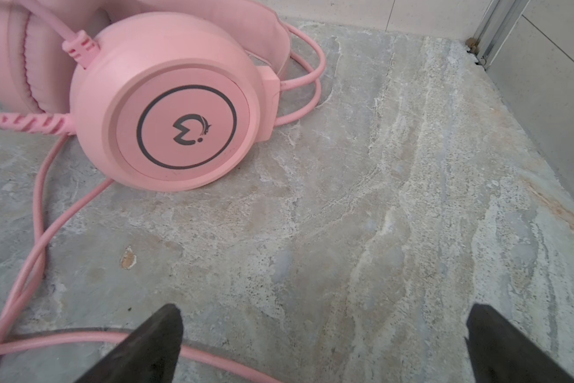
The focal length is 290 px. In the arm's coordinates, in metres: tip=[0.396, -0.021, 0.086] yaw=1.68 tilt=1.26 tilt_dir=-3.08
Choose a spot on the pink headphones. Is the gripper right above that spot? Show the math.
Pink headphones: pixel (164, 108)
Where the gripper would land: (297, 376)
Error right in the picture ≈ -0.081 m
Error up in the picture ≈ 0.091 m
Picture right, in the arm's axes = (cos(yaw), sin(yaw)) = (cos(1.68), sin(1.68)) = (-0.109, 0.994)
Picture up, in the arm's axes = (-sin(yaw), cos(yaw)) = (-0.994, -0.109)
Move = error right × picture right + error up × picture up = -0.081 × (-0.109, 0.994) + 0.091 × (-0.994, -0.109) = (-0.082, -0.090) m
Goal = tip + move = (0.396, -0.021) + (-0.082, -0.090) = (0.314, -0.111) m
Length of the move = √((-0.082)² + (-0.090)²) = 0.122 m
Lined up (within 0.02 m)? 0.122 ≥ 0.02, so no
